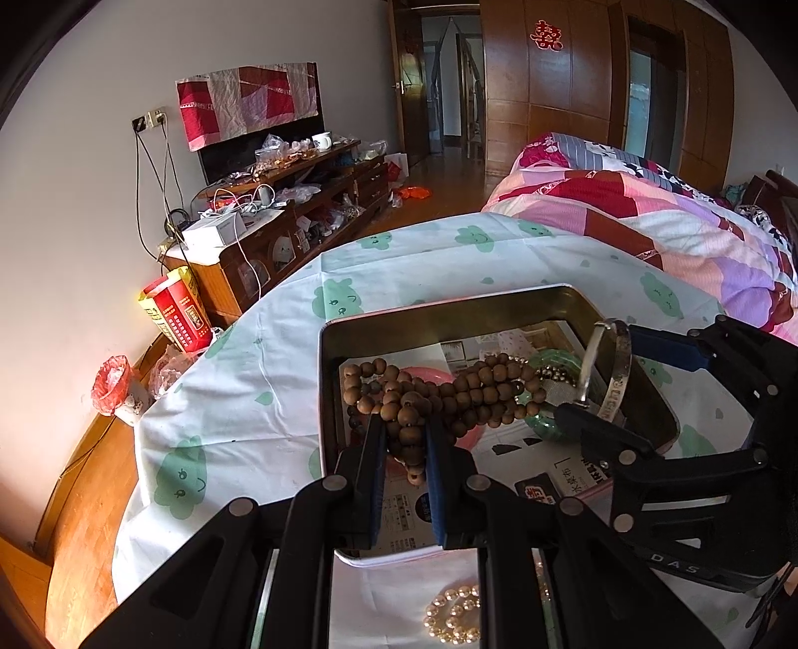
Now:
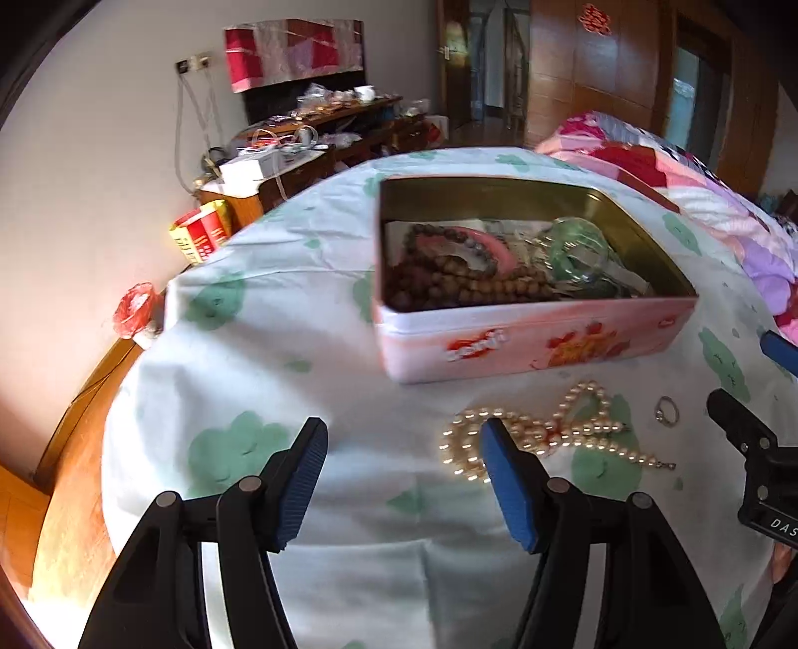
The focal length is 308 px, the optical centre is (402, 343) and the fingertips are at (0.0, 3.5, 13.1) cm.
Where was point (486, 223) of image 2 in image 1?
[446, 348]
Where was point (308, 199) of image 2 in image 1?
[257, 323]
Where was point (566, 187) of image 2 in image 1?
[534, 292]
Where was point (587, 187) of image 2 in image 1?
[558, 281]
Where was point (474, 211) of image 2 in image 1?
[432, 335]
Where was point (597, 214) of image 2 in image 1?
[571, 309]
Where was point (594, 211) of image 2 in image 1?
[568, 307]
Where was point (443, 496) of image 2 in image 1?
out of view
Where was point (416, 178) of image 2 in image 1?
[359, 319]
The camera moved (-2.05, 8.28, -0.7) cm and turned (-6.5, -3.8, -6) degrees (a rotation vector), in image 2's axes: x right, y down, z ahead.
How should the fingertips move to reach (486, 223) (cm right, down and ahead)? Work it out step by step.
In image 1: (446, 348)
Lens distortion: too large to triangulate
Depth ≈ 23.8 cm
Right of the camera ≈ 7.1 cm
Down from the camera ≈ -10.1 cm
Offset = (right, down, depth) − fingertips = (7.1, -10.1, 23.8) − (0.0, 3.5, 13.1) = (7.1, -13.6, 10.7) cm
Between the fingers? no
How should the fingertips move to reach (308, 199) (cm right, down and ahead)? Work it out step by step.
In image 1: (257, 323)
Lens distortion: too large to triangulate
Depth ≈ 27.3 cm
Right of the camera ≈ -9.4 cm
Down from the camera ≈ -14.4 cm
Offset = (right, down, depth) − fingertips = (-9.4, -14.4, 27.3) − (0.0, 3.5, 13.1) = (-9.4, -17.9, 14.2) cm
Between the fingers? no
